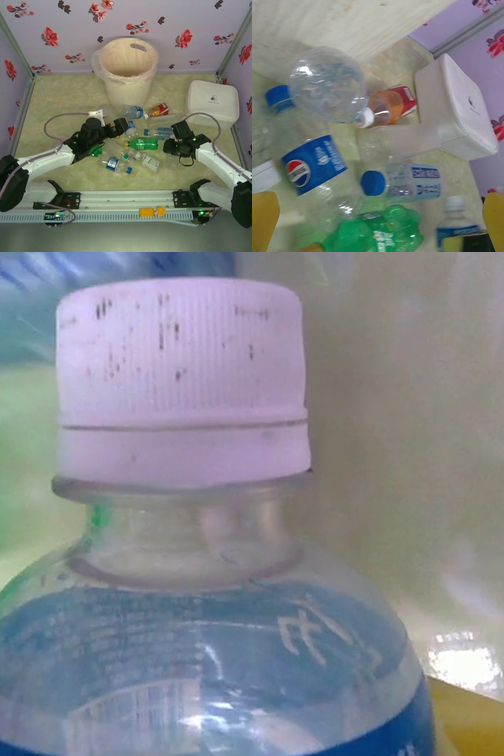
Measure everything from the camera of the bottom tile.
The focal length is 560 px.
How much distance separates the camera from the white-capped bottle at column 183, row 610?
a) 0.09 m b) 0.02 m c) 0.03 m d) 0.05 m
d) 0.05 m
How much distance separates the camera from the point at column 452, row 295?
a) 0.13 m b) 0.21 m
a) 0.13 m
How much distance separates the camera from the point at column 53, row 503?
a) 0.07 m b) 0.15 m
b) 0.15 m
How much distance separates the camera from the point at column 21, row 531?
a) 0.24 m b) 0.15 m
b) 0.15 m
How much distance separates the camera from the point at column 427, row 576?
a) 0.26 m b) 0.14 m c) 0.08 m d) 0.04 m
b) 0.14 m
